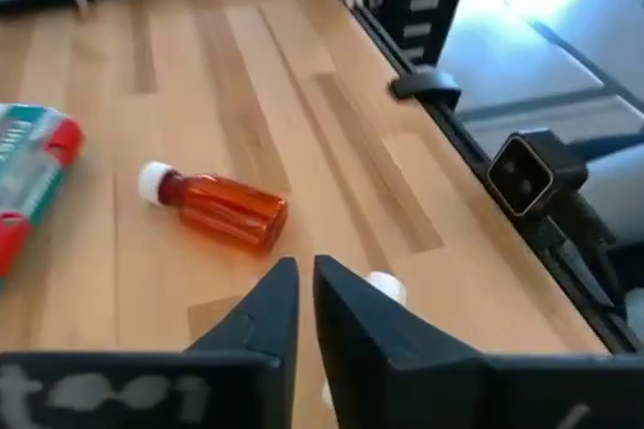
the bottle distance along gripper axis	16 centimeters
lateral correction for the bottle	left
